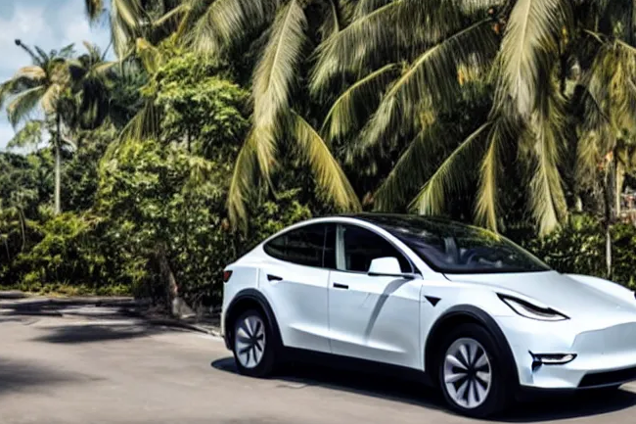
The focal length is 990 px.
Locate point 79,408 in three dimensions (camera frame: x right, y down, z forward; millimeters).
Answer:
(-1983, 1637, 8284)

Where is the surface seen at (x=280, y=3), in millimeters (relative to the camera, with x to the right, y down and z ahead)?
(-699, -3874, 18462)

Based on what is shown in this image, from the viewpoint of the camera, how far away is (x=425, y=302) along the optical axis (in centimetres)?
796

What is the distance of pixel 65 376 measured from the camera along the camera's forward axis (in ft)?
33.4

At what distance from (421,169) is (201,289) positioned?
5573 millimetres

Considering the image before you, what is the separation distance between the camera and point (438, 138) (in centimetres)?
1522

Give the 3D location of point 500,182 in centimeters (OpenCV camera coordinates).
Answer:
(265, -43, 1436)

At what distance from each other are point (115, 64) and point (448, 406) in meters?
35.5

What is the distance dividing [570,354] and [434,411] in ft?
4.18

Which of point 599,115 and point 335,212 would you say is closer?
point 599,115

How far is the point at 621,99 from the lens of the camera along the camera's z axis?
535 inches

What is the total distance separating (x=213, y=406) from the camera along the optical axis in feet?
27.3

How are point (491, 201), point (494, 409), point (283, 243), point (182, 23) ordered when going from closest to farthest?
point (494, 409)
point (283, 243)
point (491, 201)
point (182, 23)

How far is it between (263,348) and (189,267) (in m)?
8.84

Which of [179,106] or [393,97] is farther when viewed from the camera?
[179,106]

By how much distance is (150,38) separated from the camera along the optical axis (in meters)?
26.5

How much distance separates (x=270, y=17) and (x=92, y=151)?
2846 cm

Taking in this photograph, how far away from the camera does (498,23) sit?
14.9 m

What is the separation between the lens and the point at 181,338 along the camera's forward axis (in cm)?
1453

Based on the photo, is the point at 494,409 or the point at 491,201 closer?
the point at 494,409

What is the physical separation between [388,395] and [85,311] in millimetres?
12892

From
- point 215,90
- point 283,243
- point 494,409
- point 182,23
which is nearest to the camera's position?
point 494,409

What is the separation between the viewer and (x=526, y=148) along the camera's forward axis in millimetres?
13994
